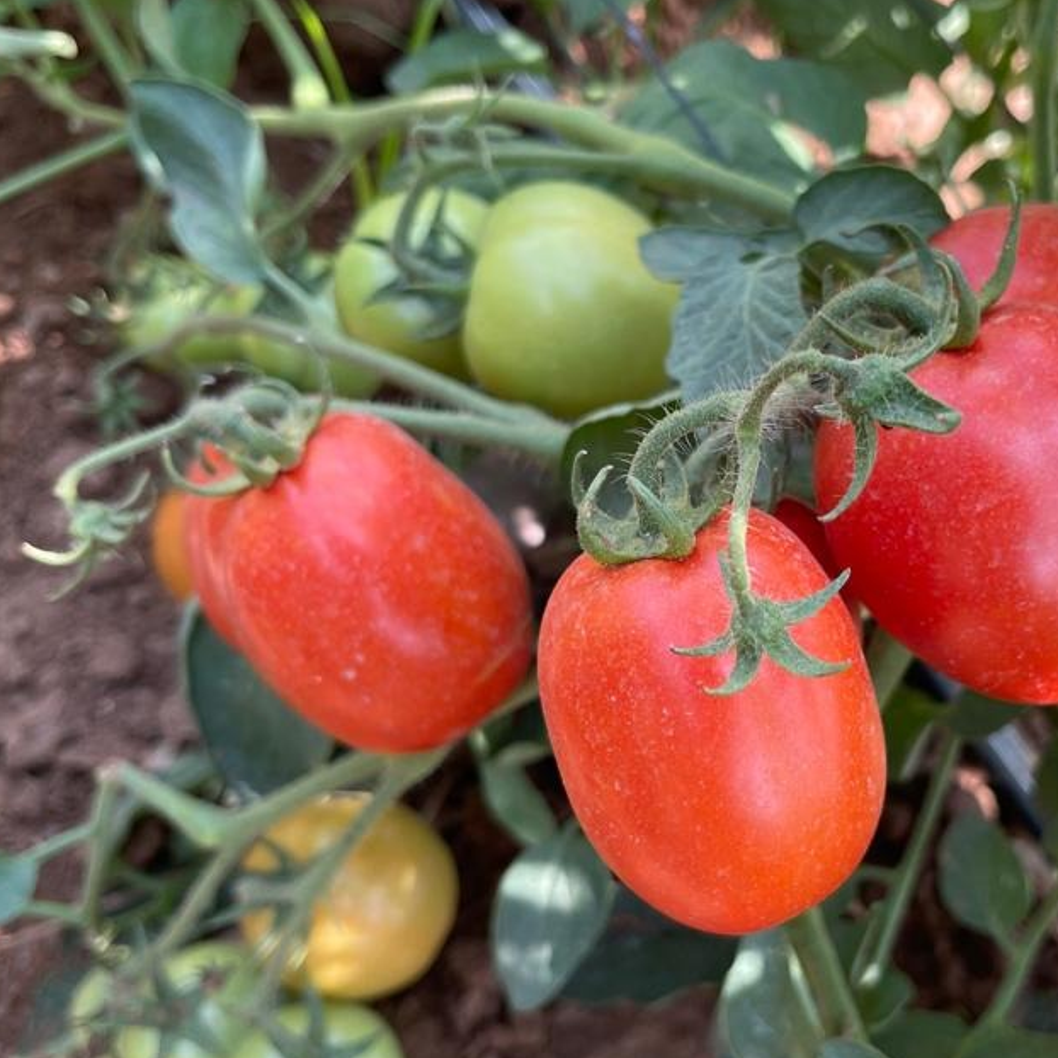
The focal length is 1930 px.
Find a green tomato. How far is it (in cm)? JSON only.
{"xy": [567, 301], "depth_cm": 41.5}
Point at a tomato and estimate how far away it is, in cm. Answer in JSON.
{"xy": [699, 750], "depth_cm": 29.7}
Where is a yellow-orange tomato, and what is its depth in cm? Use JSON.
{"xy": [363, 897], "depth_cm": 48.3}
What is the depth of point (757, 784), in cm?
29.8
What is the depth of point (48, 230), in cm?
61.8
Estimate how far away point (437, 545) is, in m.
0.369
